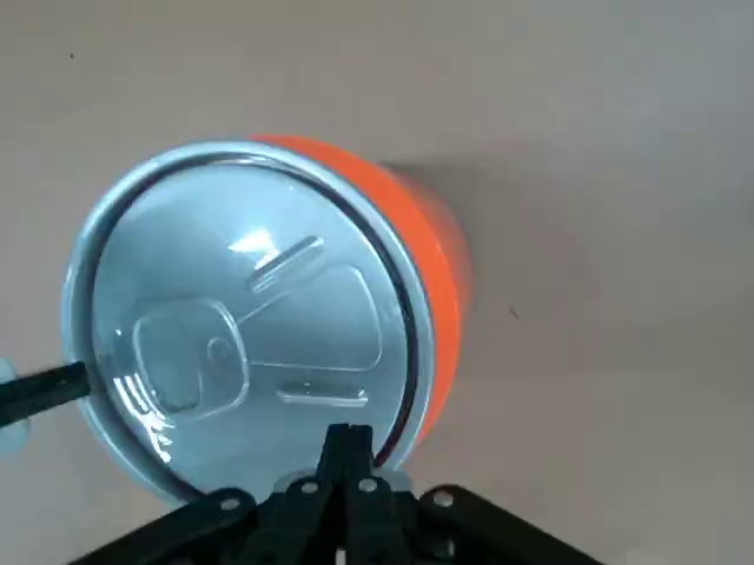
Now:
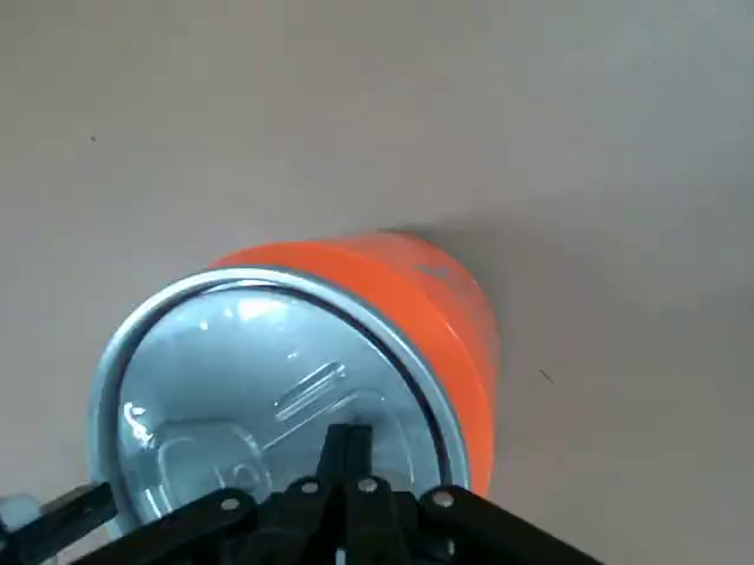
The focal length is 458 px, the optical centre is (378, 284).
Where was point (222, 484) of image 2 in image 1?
[200, 354]
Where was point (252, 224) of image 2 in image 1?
hidden
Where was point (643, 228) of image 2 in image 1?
[619, 173]
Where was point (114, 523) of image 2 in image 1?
[91, 398]
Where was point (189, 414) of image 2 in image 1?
[170, 286]
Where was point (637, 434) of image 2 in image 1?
[600, 372]
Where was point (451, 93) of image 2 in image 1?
[442, 29]
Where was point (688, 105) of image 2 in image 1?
[669, 52]
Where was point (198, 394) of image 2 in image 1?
[180, 266]
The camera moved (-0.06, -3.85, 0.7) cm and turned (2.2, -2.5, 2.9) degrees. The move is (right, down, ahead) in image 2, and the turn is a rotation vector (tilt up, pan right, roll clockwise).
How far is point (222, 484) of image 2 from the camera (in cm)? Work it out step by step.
Match in image 1: (200, 354)
Lens distortion: small
Corrected for the turn = (200, 354) rotated by (-2.2, 2.5, -2.9) degrees = (226, 379)
Shift in y = 379 − 484 = -105 px
Pixels from centre = 379 − 284 = 95 px
Depth = (focal length × move down − pixels from centre × move ahead) ÷ shift = (458 × (-3.85) − 95 × 0.7) ÷ (-105) = (-1763.3 − 66.5) ÷ (-105) = -1829.8 ÷ (-105) = 17.4 cm
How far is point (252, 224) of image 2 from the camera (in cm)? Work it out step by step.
Match in image 1: hidden, so can't triangulate
Depth ≈ 39.2 cm
